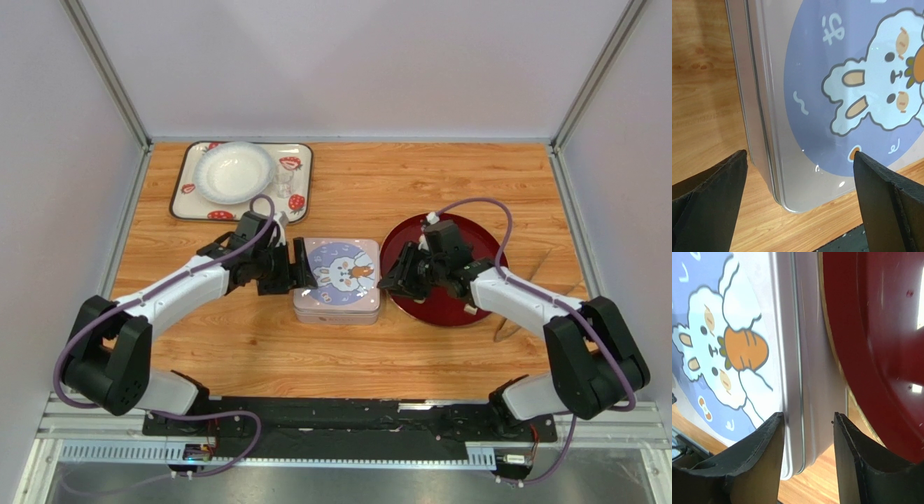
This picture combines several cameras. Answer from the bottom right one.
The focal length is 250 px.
Q1. With a tolerance of 3 centimetres, is the gripper pointed at the red plate at [912, 338]?
a) Yes
b) No
A1. b

Q2. How far forward must the end effector still travel before its fingertips draw level with the red plate at [912, 338]?
a) 7.3 centimetres
b) 10.9 centimetres
c) 4.8 centimetres
d) 3.2 centimetres
A2. d

